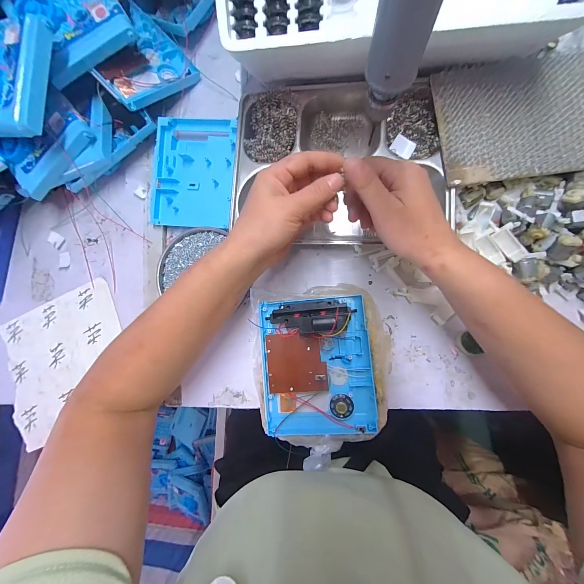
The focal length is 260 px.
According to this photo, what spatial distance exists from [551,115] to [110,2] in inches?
22.13

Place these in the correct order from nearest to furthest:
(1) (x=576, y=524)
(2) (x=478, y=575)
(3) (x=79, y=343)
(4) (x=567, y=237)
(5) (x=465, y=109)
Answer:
1. (2) (x=478, y=575)
2. (1) (x=576, y=524)
3. (4) (x=567, y=237)
4. (5) (x=465, y=109)
5. (3) (x=79, y=343)

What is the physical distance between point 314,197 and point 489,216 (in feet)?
0.769

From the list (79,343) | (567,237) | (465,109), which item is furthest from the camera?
(79,343)

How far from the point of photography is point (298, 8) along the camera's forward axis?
262 millimetres

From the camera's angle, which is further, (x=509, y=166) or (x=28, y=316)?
(x=28, y=316)

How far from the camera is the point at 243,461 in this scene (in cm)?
45.4

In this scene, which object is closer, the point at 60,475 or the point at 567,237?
the point at 60,475

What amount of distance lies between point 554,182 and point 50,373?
0.759m

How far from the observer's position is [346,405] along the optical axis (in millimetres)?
317

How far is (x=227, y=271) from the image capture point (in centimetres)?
24.4

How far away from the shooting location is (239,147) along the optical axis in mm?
367

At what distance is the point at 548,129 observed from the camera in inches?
12.12

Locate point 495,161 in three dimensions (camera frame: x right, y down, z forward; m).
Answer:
(0.240, -0.153, 0.310)

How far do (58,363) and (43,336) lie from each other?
0.052 m

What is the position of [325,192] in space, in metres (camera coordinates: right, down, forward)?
(0.031, -0.092, 0.243)

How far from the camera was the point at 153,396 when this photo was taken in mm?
274

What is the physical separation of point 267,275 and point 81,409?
24.7cm

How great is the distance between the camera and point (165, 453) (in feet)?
3.341

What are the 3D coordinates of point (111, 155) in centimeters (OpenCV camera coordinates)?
(-26.5, -19.9, 38.6)

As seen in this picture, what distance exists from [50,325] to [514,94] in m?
0.724

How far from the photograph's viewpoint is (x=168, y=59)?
1.343ft
